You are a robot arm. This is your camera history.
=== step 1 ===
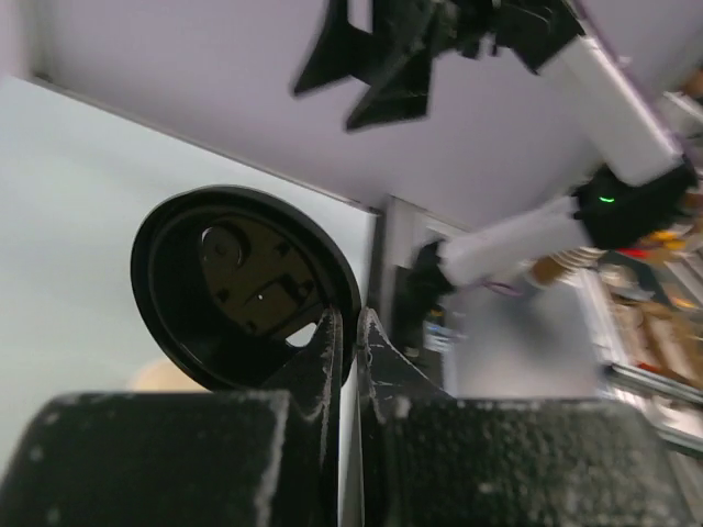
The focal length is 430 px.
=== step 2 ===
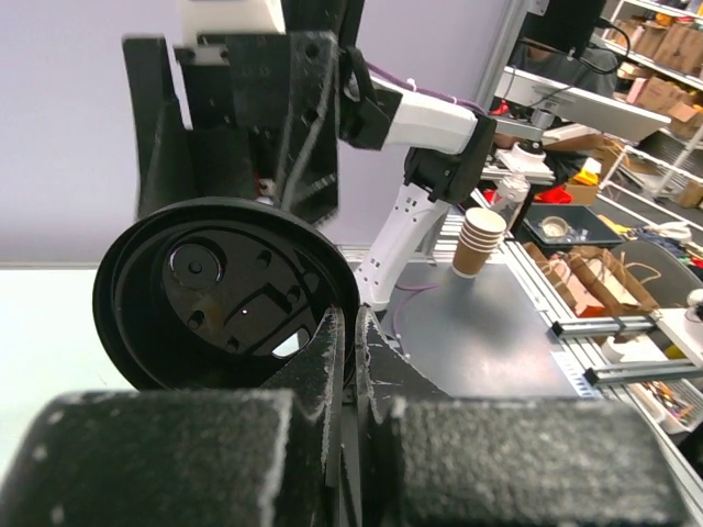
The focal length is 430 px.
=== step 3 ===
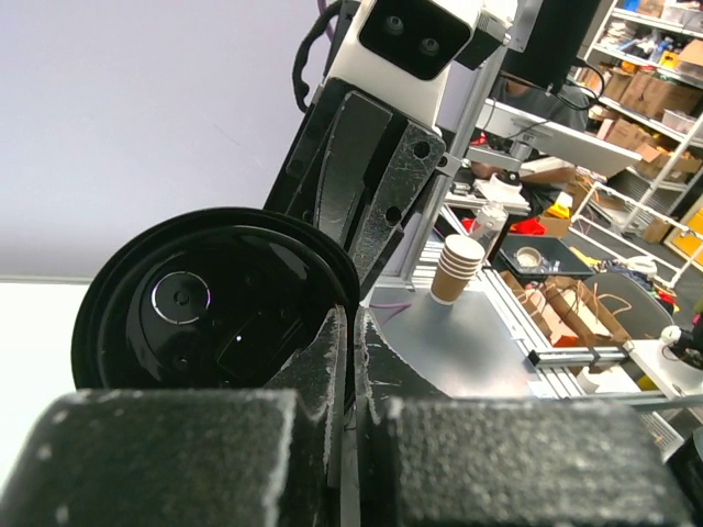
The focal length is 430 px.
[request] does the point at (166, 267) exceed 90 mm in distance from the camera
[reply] Yep.
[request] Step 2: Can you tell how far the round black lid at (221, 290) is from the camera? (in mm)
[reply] Approximately 163 mm.
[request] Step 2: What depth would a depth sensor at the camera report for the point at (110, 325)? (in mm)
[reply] Approximately 154 mm.
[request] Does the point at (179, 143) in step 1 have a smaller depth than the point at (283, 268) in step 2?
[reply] Nope.
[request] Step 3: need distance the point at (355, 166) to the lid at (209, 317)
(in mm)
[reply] Approximately 93 mm.
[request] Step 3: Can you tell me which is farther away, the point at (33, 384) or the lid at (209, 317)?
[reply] The point at (33, 384).
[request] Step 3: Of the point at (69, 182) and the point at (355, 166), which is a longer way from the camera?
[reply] The point at (69, 182).
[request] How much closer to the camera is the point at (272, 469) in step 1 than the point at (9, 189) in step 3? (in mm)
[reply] 687 mm.
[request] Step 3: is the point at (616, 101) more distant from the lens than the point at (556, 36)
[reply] Yep.
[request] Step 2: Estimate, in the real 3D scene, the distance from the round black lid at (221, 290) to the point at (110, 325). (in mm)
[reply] Approximately 41 mm.
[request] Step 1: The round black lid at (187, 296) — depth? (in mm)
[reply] Approximately 174 mm.
